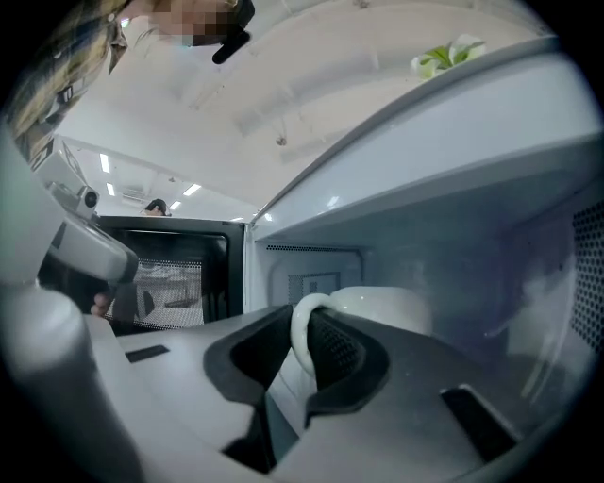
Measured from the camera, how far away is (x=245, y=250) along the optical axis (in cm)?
19.6

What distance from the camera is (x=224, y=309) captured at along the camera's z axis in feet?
0.581

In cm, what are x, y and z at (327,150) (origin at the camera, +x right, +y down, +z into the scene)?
(1.3, -4.5, 6.6)

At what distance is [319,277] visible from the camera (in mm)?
271

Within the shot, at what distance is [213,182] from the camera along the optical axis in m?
2.365

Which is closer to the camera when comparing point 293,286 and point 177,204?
point 293,286

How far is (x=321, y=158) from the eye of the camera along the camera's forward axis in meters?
0.072

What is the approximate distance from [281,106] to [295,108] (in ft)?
0.878

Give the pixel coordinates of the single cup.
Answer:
(382, 308)

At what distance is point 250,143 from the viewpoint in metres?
2.824

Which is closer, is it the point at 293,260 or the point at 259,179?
the point at 293,260

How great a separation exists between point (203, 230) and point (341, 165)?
0.194 meters

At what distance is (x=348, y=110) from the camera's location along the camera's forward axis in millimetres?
2136

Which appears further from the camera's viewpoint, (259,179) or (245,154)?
(259,179)

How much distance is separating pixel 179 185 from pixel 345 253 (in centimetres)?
497.5

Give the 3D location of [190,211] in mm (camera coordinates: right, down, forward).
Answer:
(-3926, -927, 4210)

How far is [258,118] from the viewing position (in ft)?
7.469

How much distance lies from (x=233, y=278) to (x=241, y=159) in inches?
131.47
